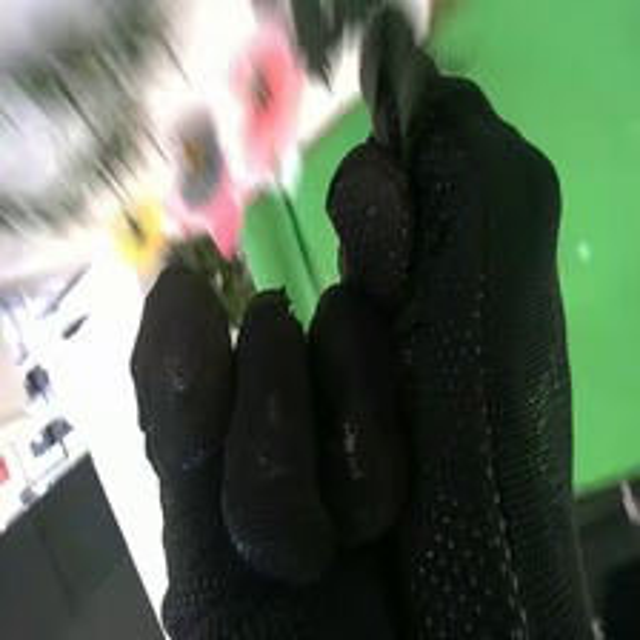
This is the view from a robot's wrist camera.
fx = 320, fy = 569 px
(1) Measure the spot at (278, 270) to the spot at (281, 101), straight line. [cm] No need to be exact. Format: JSON
Solution: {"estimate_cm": 122}
(2) I want to know how far the spot at (281, 101) is from the camera. [cm] No need to be exact. Format: JSON
Solution: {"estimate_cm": 20}
(3) Can you tell how far the spot at (212, 132) is from the camera? [cm] No need to be exact. Format: JSON
Solution: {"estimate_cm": 22}
(4) The spot at (304, 281) and the spot at (212, 132): distance? [cm] No need to be exact. Format: JSON
Solution: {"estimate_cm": 119}
